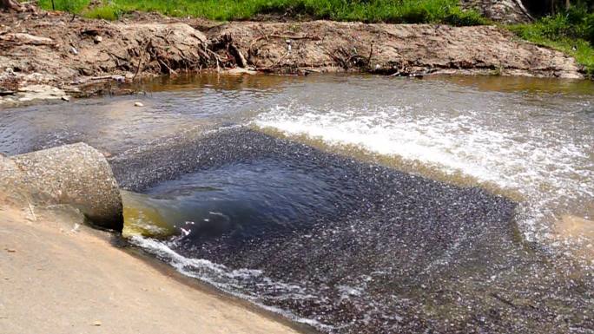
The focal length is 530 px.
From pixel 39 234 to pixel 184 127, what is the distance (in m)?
5.58

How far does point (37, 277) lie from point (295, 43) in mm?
15285

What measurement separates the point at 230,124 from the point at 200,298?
6.24 metres

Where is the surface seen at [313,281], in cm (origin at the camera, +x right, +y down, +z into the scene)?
(15, 102, 470)

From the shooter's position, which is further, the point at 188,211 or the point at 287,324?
the point at 188,211

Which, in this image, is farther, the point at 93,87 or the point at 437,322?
the point at 93,87

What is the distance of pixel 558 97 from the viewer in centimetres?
1296

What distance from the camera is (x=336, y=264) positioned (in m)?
5.02

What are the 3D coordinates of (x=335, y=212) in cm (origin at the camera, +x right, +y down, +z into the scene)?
(46, 54, 621)

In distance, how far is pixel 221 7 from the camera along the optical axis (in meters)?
22.4

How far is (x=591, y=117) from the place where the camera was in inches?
428

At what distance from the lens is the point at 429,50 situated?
1802 cm

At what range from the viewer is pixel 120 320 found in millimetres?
3170

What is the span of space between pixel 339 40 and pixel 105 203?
46.6ft

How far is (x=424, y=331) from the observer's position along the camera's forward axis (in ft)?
13.1

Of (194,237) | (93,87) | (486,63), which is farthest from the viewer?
(486,63)

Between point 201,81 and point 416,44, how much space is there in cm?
779

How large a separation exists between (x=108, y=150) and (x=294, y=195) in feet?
11.4

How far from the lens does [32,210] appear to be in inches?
193

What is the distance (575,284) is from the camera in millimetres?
4727

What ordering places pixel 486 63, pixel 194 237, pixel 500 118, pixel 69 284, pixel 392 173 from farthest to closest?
1. pixel 486 63
2. pixel 500 118
3. pixel 392 173
4. pixel 194 237
5. pixel 69 284

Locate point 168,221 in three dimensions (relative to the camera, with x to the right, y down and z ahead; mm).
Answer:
(-1390, 594, 5723)

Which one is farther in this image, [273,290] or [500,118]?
[500,118]
